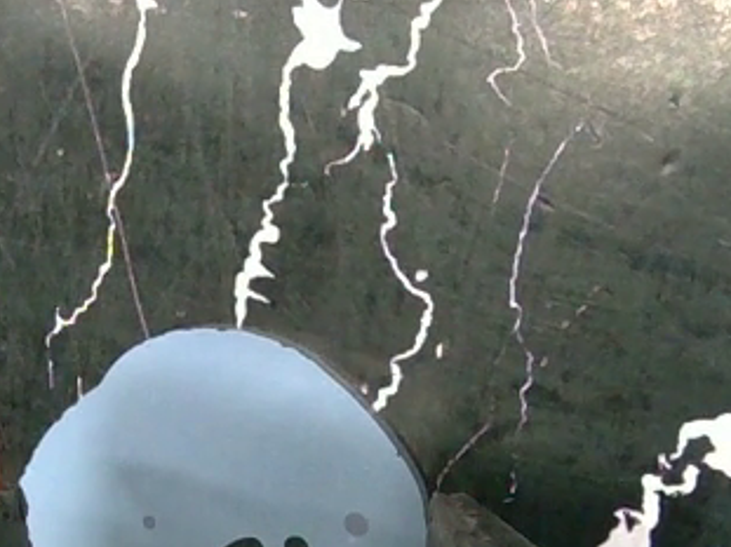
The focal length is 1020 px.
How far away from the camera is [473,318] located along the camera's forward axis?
0.483 ft

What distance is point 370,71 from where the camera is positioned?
0.486 ft

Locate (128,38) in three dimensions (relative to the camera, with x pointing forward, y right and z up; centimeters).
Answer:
(16.0, -3.7, 3.6)

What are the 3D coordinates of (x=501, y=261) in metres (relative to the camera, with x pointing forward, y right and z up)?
(0.145, 0.018, 0.001)

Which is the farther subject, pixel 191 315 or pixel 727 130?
pixel 191 315

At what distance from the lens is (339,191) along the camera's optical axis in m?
0.15

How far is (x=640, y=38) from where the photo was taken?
13.7cm

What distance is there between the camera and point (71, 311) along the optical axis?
169 millimetres

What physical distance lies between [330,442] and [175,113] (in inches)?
2.20

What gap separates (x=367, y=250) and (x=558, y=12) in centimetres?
4.1

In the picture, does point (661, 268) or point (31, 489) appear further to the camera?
point (31, 489)

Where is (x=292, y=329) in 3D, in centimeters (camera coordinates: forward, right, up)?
(15.6, -1.1, -0.9)

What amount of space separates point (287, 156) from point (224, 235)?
0.63 inches

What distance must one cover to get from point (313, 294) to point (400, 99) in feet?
0.10

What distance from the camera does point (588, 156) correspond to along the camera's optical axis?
14.0 cm

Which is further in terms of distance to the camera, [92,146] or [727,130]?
[92,146]

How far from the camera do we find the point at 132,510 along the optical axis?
16.7cm

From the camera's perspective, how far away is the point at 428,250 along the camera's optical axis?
0.486 feet

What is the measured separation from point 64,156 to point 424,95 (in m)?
0.06

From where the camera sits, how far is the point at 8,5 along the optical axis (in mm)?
166

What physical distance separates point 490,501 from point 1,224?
0.09m
